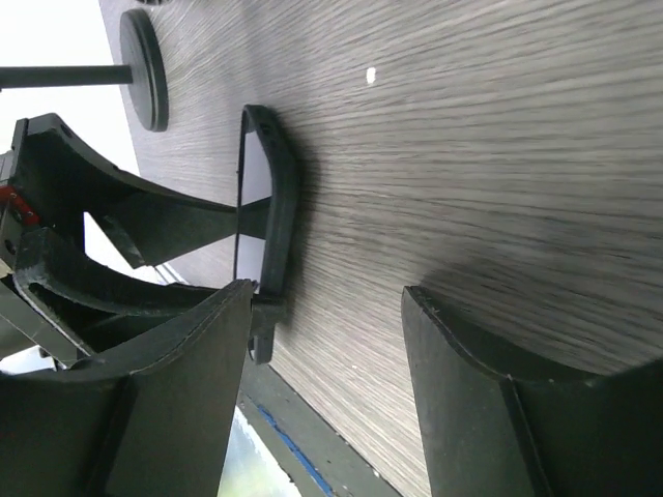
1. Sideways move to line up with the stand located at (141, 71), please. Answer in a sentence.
Measured left/right from the fingertips, the stand located at (141, 71) sits 175 mm left.
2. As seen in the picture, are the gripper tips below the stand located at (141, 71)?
Yes.
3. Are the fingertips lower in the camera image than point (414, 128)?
Yes.
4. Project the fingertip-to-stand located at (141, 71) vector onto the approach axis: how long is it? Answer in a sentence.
To be level with the stand located at (141, 71), the gripper must still advance 278 mm.
